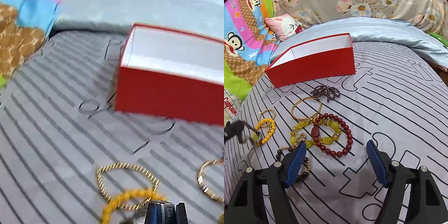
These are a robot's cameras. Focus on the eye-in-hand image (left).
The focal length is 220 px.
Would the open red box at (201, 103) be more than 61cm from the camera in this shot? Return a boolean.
false
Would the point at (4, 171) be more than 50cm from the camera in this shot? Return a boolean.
false
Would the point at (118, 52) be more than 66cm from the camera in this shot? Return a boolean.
false
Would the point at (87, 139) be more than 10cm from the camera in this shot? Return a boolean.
true
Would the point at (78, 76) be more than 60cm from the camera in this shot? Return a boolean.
false
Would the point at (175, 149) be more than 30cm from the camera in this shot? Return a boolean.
false
